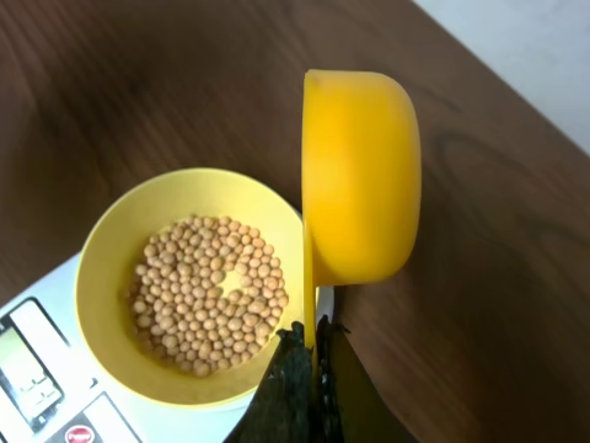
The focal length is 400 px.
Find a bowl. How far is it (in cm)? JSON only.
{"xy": [186, 192], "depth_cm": 22.9}
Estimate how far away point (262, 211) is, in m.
0.230
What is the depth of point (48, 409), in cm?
22.7
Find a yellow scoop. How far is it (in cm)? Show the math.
Pixel: (360, 134)
Edges: (302, 209), (418, 209)
Apparent span = 418 - 302 = 116 px
Real span ~ 3.0 cm
Distance = focal length * real span / apparent span = 400 * 3.0 / 116 = 10.3 cm
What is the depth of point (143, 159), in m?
0.306
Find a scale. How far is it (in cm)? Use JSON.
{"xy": [38, 394], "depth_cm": 22.8}
